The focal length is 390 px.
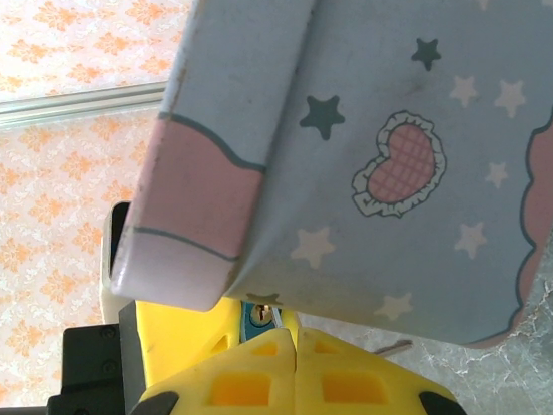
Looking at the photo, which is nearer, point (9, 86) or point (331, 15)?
point (331, 15)

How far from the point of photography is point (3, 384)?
65.0 cm

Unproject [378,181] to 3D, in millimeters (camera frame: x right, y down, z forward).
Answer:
(19, -5, 71)

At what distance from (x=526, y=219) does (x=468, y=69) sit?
3.3 cm

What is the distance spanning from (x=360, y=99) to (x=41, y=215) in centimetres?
78.6

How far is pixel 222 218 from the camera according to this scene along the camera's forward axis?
0.062 meters

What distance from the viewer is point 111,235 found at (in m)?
0.192

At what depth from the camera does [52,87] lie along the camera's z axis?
72.3 centimetres

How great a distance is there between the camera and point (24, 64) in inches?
25.62

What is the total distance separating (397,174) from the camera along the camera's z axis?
71 mm

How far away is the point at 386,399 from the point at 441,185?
0.128 ft

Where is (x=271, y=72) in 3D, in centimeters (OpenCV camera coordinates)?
(-0.1, -2.2, 6.2)

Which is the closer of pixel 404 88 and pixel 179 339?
pixel 404 88

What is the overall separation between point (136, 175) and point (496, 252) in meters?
0.766

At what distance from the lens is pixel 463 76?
6.2 cm

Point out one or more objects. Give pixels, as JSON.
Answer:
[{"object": "key", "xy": [274, 314]}]

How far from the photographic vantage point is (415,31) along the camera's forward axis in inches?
2.67

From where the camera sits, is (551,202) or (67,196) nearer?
(551,202)
